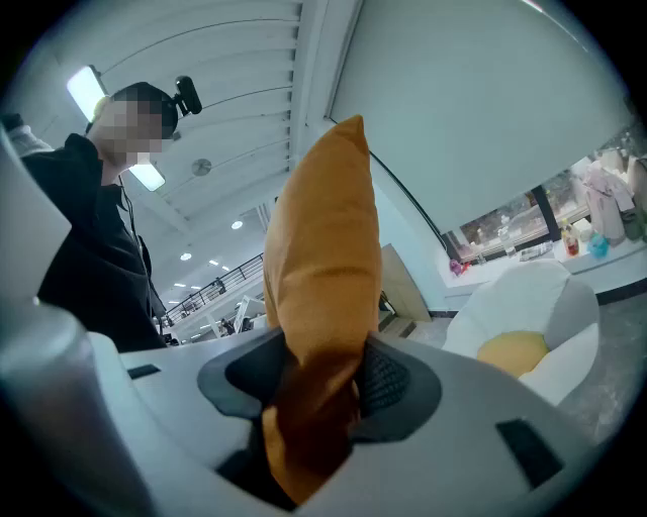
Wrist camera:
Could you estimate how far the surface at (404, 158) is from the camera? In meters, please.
about 1.142 m

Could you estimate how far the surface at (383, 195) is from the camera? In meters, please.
about 1.322 m

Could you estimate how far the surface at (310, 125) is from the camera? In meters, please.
about 1.559 m

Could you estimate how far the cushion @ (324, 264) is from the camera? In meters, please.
about 0.088 m

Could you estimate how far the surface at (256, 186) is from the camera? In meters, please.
about 2.343 m

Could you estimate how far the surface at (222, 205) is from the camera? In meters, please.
about 2.172 m

